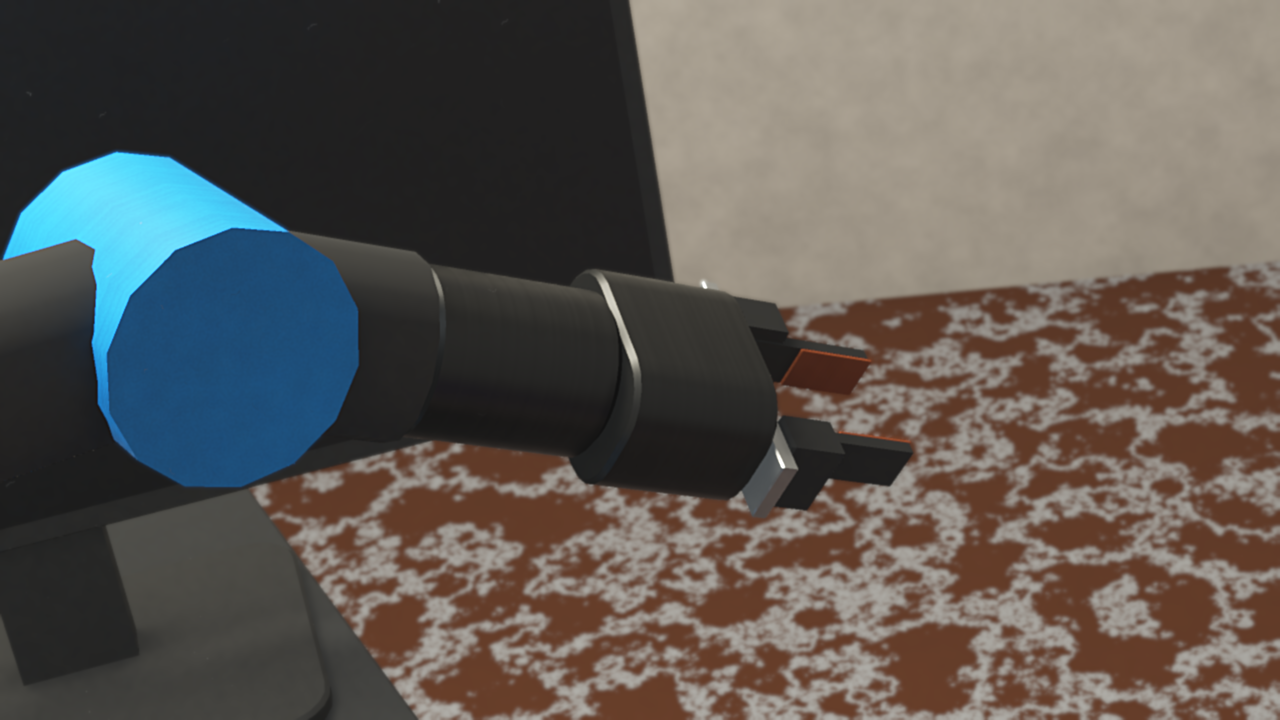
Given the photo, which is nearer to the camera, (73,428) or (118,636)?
(73,428)

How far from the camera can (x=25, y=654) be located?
113.1 centimetres

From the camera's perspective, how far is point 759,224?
3.19 meters

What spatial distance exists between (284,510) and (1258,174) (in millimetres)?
1300

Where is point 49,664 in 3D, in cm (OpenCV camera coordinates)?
(-27.7, 14.3, 113.6)

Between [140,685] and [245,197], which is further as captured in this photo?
[140,685]

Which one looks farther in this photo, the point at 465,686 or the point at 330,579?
the point at 330,579

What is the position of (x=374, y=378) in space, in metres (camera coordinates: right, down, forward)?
(-0.077, 0.005, 0.700)

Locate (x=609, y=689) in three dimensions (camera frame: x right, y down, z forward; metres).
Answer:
(-0.032, 0.343, 2.523)

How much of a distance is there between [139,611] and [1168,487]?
1.74 m

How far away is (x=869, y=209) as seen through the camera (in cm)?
316.5

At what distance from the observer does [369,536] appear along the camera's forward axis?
2.88 metres

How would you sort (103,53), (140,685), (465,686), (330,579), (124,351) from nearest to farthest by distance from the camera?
(124,351) < (103,53) < (140,685) < (465,686) < (330,579)

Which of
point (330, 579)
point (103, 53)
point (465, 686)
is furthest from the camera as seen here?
point (330, 579)

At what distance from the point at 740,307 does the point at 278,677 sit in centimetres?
39.9

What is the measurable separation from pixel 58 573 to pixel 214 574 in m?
0.10

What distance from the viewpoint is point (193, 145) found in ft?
3.41

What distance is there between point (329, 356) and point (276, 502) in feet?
7.65

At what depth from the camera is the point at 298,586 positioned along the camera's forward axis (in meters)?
1.18

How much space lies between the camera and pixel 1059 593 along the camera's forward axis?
255.4 centimetres

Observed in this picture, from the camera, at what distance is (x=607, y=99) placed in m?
1.08

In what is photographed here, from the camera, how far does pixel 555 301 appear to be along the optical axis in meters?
0.74

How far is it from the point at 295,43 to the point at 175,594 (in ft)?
1.01
